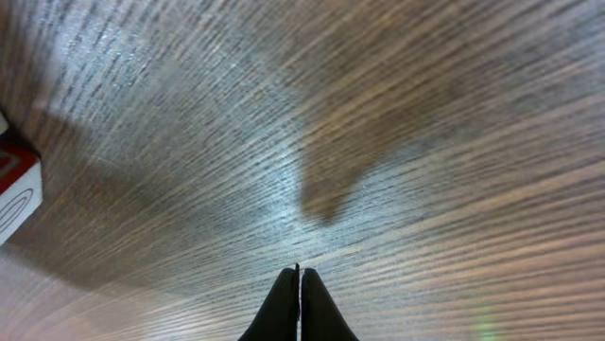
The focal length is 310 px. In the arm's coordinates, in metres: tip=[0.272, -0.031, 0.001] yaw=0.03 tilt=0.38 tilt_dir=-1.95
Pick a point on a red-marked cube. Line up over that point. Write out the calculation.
Red-marked cube: at (14, 193)
Where the gripper would land: (305, 244)
Offset right in the image: about -0.089 m
Offset up in the image: about 0.021 m
Image right, in the arm's axes = (cos(yaw), sin(yaw)) = (cos(0.03), sin(0.03)) = (1.000, 0.030)
Image up, in the arm's axes = (-sin(yaw), cos(yaw)) = (-0.030, 1.000)
Move = offset right * image right + offset up * image up = -0.089 * (1.000, 0.030) + 0.021 * (-0.030, 1.000) = (-0.090, 0.018) m
Target = tip + move = (0.272, -0.031) + (-0.090, 0.018) = (0.182, -0.013) m
Distance to move = sqrt((-0.090)^2 + 0.018^2) = 0.092 m
Already lined up (within 0.02 m)? 0.092 >= 0.02, so no
